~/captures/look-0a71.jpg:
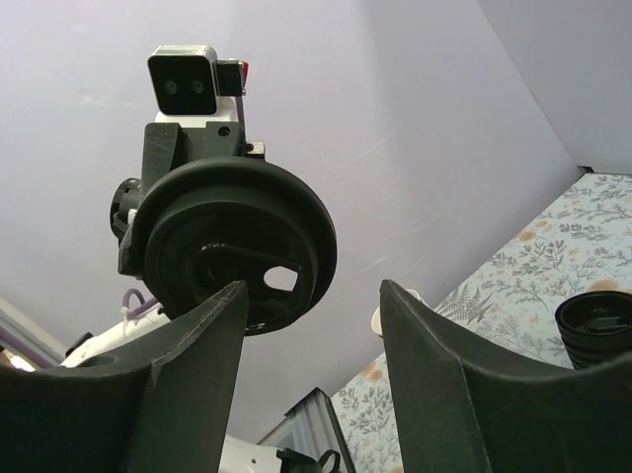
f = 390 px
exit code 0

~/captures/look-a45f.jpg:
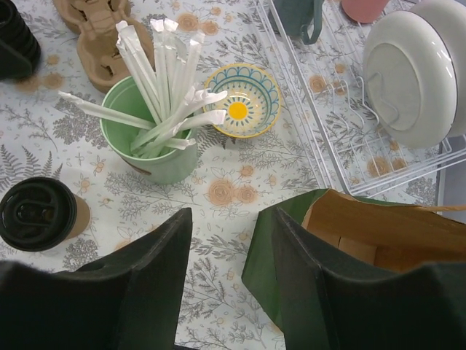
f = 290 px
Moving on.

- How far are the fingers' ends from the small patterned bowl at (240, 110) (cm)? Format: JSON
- {"result_cm": 36.0}
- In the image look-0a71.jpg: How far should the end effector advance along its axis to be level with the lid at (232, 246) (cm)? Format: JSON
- {"result_cm": 1.7}
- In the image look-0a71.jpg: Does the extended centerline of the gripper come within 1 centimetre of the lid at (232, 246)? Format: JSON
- {"result": false}
